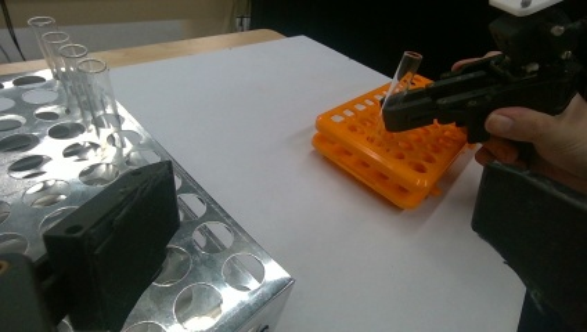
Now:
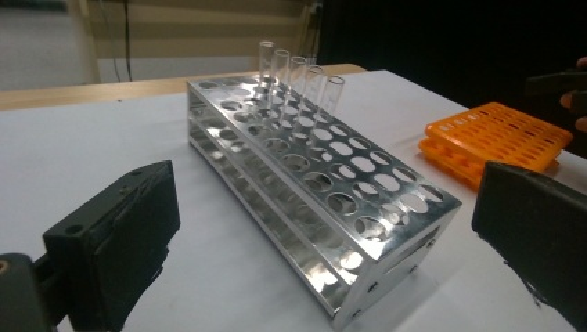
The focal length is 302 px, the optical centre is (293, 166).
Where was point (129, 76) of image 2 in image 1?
[20, 55]
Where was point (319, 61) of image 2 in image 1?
[251, 24]
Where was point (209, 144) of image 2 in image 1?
out of view
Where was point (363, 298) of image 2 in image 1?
out of view
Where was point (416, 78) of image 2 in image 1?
[354, 38]
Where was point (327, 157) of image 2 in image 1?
hidden
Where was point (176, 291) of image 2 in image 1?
out of view
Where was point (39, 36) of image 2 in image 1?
out of view
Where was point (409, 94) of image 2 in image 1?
[324, 65]
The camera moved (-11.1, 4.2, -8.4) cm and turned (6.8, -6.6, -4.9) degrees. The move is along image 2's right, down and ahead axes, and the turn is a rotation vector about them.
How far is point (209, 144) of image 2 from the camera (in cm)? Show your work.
Match in image 1: out of view, so can't triangulate
Estimated depth ~ 30.0 cm
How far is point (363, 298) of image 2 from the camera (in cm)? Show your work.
Match in image 1: out of view, so can't triangulate
Estimated depth ~ 18.4 cm
